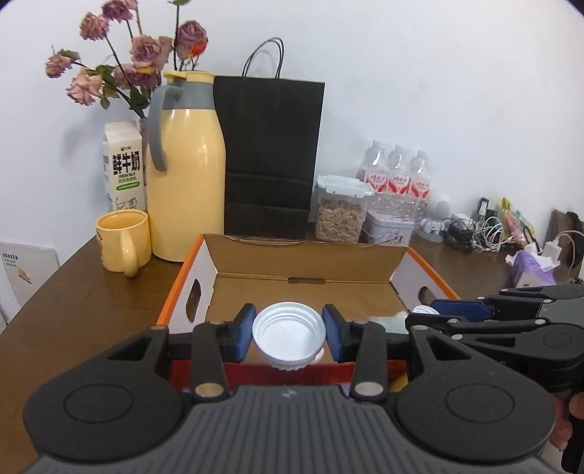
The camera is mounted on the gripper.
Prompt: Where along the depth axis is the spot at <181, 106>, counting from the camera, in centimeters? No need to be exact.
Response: Maybe 35 centimeters.

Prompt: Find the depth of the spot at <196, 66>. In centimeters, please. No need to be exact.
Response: It's roughly 51 centimeters from the lens.

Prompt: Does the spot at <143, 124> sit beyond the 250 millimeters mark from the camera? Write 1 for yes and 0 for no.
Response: 1

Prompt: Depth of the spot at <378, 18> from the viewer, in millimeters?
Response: Around 471 millimeters.

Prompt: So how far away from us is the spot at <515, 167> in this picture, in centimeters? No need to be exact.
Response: It's roughly 65 centimeters from the lens.

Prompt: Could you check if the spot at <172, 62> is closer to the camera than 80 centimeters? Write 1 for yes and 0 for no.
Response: 1

